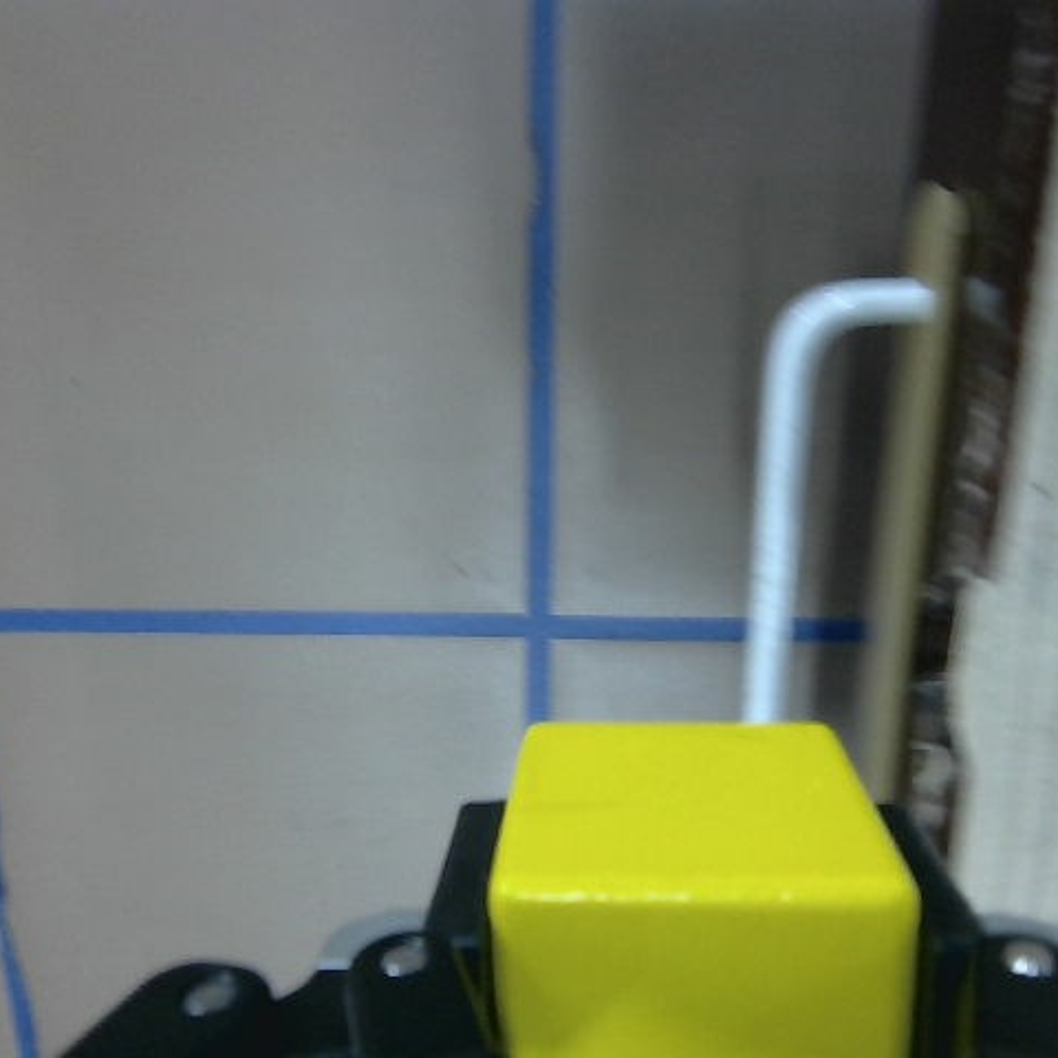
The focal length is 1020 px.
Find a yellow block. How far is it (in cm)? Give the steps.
Position in the image: (702, 891)
Edge pixels: (490, 890), (915, 890)
Size in pixels = 915 − 490 = 425 px
Actual size ≈ 4.9 cm
Distance = focal length × actual size ÷ size in pixels = 1020 × 4.9 ÷ 425 = 11.8 cm
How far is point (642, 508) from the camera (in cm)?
40.0
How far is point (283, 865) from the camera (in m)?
0.446
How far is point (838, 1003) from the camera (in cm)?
11.9
